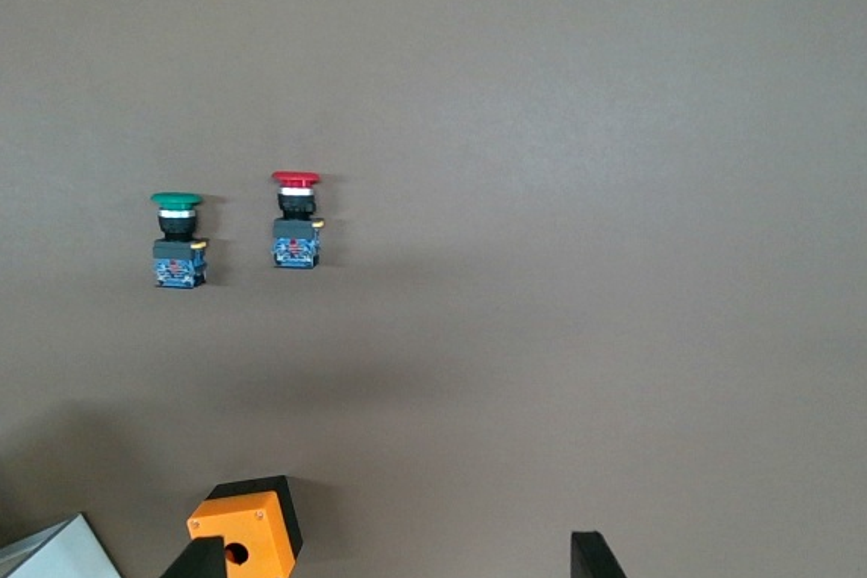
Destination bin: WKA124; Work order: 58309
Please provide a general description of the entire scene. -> Two push-button switches, one with a green cap and one with a red cap, lie on a plain greyish surface. An orange-and-black box with a round hole and part of a pale angular object are visible near the lower left. Black gripper fingers appear along the bottom edge, and much of the surface is empty.
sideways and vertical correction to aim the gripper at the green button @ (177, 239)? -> 8.0 inches to the left and 3.8 inches up
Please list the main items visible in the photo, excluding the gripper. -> Green button, red button, orange-and-black box, pale angular object
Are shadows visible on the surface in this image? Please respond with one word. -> Yes
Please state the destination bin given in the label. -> WKA124
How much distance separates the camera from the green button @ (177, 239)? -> 19.2 inches
